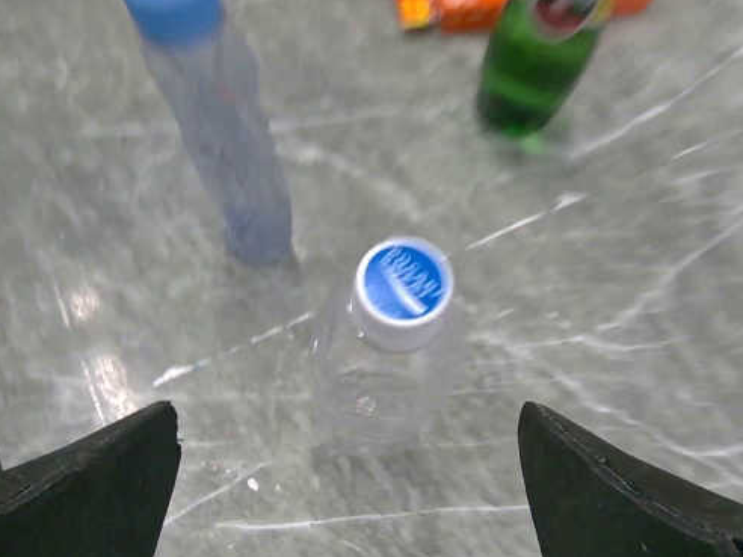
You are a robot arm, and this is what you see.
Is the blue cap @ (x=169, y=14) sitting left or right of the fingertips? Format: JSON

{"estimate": "left"}

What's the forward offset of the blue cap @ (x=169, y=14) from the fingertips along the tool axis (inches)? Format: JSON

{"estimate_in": 5.2}

